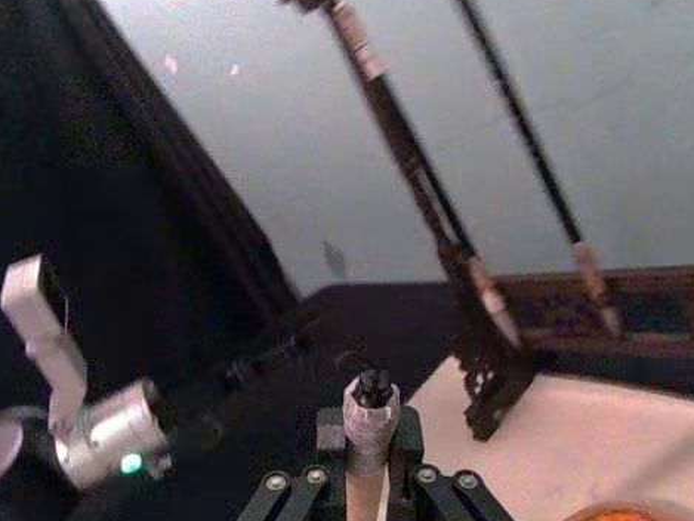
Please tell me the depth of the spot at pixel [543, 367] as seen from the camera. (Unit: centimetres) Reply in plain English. The camera is separated from the spot at pixel [543, 367] by 48.0 cm.
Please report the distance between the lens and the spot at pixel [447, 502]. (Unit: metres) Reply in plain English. Seen from the camera, the spot at pixel [447, 502] lies at a depth of 0.129 m.
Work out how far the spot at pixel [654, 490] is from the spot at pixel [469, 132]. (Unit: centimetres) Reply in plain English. The straight-line distance between the spot at pixel [654, 490] and the spot at pixel [469, 132] is 35.9 cm.
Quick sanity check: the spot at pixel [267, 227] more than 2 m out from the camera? no
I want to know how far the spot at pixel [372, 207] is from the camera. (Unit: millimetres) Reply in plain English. The spot at pixel [372, 207] has a depth from the camera of 786 mm.
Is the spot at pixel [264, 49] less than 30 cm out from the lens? no
